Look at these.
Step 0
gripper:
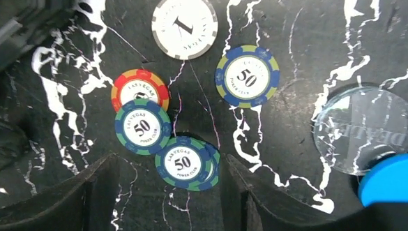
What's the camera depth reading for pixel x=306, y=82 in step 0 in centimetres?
Roughly 19.5 cm from the viewpoint.

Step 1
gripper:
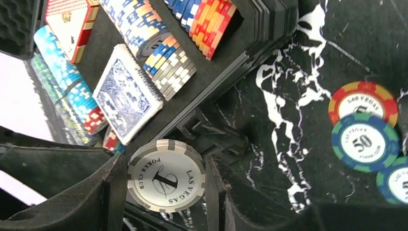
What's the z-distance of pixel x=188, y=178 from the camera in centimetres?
14.8 cm.

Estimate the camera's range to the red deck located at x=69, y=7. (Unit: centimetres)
About 28.4 cm.

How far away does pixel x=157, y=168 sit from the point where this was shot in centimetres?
The depth is 14.4 cm.

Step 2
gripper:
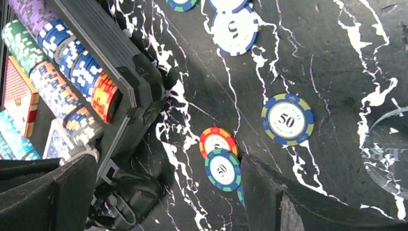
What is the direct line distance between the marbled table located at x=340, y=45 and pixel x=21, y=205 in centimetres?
They're about 19.3 cm apart.

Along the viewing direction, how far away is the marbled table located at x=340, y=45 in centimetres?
Depth: 19.8 cm.

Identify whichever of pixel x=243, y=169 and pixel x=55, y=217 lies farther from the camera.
Looks like pixel x=243, y=169.

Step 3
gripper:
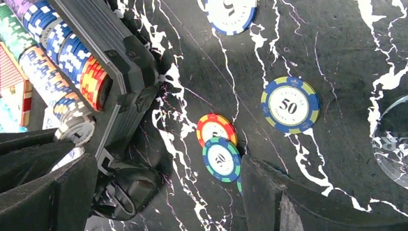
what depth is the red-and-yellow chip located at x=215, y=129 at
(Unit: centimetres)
The red-and-yellow chip located at x=215, y=129 sits about 25.3 cm away.

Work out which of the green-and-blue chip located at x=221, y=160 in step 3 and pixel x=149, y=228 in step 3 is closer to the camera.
Going with the green-and-blue chip located at x=221, y=160 in step 3.

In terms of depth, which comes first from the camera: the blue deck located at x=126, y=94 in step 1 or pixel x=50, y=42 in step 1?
That's the blue deck located at x=126, y=94 in step 1.

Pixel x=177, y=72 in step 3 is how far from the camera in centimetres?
Its depth is about 26.3 cm.

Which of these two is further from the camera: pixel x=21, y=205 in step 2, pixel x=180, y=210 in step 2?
Pixel x=180, y=210 in step 2.

